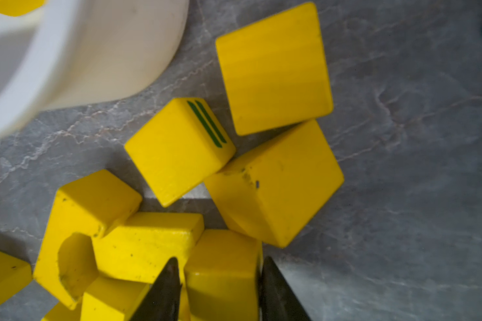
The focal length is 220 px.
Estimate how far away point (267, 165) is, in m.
0.076
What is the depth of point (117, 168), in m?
0.123
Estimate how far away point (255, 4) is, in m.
0.090
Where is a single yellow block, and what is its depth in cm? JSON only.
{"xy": [223, 288], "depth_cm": 8.3}
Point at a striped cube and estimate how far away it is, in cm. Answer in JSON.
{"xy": [179, 151], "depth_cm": 7.9}
